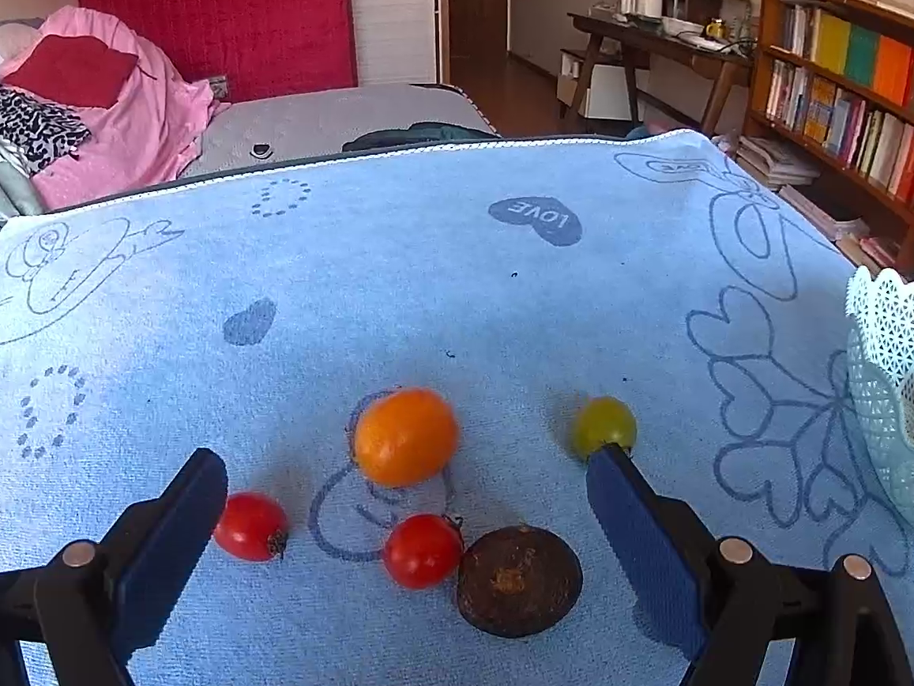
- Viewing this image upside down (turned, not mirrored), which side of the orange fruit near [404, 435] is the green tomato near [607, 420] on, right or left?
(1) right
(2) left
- (2) left
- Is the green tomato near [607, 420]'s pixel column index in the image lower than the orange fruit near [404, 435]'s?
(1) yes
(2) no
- (2) no
